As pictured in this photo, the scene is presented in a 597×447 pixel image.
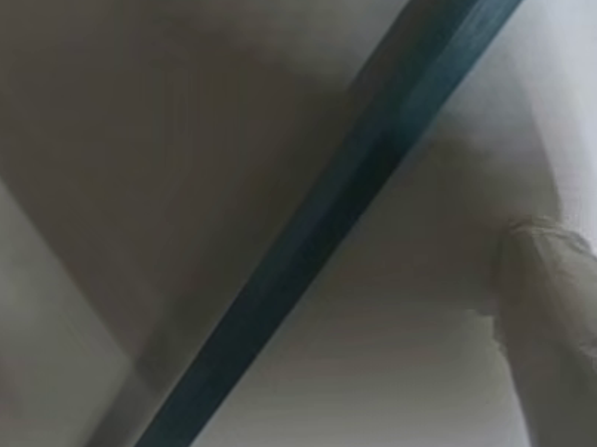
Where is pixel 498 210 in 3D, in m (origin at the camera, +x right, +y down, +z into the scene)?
(0.026, -0.001, 0.136)

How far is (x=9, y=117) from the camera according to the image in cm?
12.4

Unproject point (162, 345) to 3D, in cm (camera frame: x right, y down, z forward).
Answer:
(-2.1, 1.9, 14.5)

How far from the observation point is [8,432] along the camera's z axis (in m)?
0.150

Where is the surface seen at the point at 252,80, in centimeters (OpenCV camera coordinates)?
(-0.6, -1.8, 12.4)

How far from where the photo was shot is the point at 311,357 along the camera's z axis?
14.5 cm

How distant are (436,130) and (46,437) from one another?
7.8 centimetres

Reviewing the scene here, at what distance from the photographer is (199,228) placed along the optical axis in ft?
0.444

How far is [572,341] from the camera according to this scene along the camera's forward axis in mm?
106

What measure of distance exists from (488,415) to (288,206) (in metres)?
0.044

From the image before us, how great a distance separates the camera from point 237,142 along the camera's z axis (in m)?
0.128

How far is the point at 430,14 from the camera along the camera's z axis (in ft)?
0.394

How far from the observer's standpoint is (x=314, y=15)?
4.73 inches

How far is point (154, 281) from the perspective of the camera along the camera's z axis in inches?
5.48
